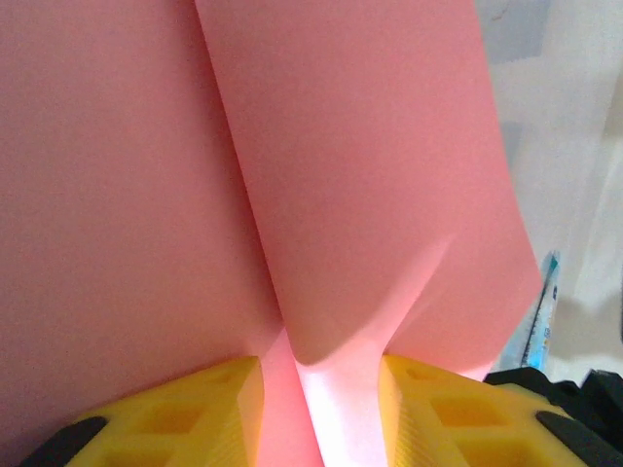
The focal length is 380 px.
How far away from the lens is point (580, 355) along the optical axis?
1.973 feet

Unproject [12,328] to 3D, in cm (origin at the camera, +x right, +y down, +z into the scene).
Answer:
(-4.4, 1.4, 5.6)

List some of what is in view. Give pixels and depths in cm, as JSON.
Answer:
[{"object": "paper", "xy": [370, 195], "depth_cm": 9.0}]

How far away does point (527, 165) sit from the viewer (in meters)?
0.261

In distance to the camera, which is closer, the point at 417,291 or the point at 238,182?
the point at 238,182

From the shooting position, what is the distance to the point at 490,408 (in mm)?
68

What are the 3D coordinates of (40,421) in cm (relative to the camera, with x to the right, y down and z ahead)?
(-4.4, 3.1, 6.1)

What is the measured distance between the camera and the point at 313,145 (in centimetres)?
8.3

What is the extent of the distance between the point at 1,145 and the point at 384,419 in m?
0.089

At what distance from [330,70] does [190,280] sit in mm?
51

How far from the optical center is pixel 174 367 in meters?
0.076

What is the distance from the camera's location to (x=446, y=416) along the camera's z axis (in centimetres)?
7.0

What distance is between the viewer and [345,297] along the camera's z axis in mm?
96

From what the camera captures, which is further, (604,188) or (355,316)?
(604,188)

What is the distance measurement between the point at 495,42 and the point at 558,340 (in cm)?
61.0

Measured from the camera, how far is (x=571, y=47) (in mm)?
286

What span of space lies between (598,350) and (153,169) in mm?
728
